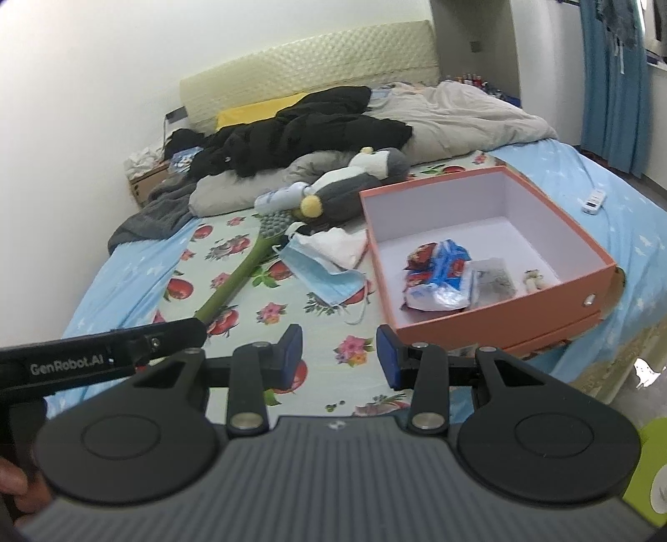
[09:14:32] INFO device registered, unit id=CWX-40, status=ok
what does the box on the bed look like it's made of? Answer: it looks like it's made of stiff cardboard.
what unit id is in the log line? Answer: the unit id is CWX-40.
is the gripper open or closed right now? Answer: it's open
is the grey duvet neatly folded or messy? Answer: it's messy and bunched up near the headboard.
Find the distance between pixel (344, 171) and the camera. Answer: Roughly 716 mm.
